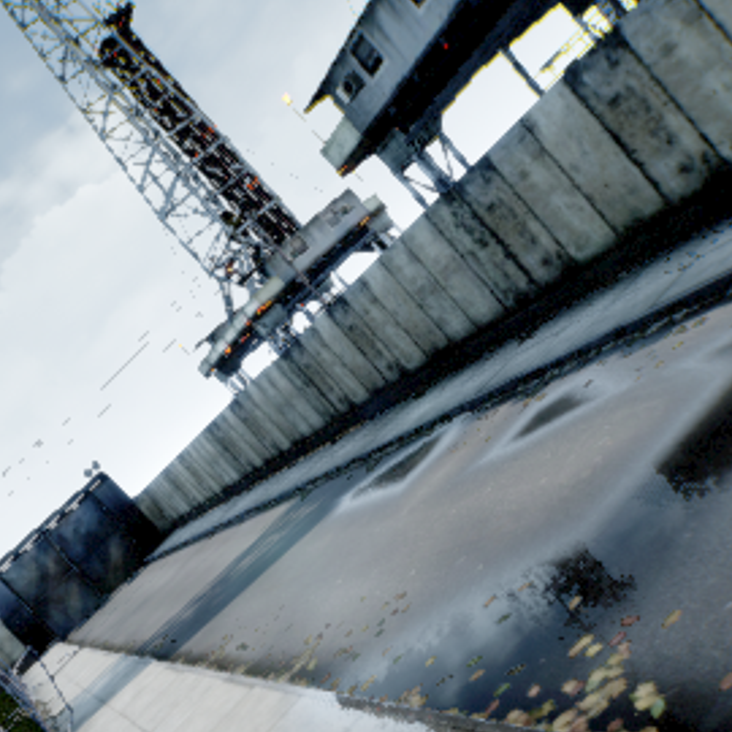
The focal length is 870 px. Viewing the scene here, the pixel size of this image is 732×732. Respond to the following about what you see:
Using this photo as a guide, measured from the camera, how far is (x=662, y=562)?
7152 millimetres

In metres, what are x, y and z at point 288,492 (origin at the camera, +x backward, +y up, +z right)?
(-28.07, -4.21, -2.62)

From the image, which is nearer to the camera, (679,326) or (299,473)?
(679,326)

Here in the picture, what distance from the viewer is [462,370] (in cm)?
2239

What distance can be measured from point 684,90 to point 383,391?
1309 centimetres

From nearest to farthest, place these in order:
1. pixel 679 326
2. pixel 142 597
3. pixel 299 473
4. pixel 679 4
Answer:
pixel 679 326
pixel 679 4
pixel 299 473
pixel 142 597

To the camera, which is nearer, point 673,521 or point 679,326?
point 673,521

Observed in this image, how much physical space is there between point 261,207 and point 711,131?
145ft

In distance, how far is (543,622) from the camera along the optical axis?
25.0 feet

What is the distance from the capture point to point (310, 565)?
16.5 metres

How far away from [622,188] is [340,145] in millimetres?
11792

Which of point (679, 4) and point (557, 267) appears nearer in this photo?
point (679, 4)

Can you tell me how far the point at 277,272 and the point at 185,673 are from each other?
34522mm

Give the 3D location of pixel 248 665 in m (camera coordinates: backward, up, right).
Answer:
(-13.28, -4.84, -1.90)

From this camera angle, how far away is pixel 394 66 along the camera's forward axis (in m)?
23.6

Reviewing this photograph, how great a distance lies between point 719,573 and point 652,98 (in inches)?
419

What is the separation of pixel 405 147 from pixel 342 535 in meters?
14.2

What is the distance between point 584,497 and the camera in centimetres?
958

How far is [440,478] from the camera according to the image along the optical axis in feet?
49.2

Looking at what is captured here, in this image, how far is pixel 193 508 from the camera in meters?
48.7

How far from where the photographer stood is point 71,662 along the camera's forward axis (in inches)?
1259

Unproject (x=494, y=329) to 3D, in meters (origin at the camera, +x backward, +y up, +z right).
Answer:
(-21.20, 0.67, 2.80)

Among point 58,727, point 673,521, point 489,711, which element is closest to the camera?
point 489,711
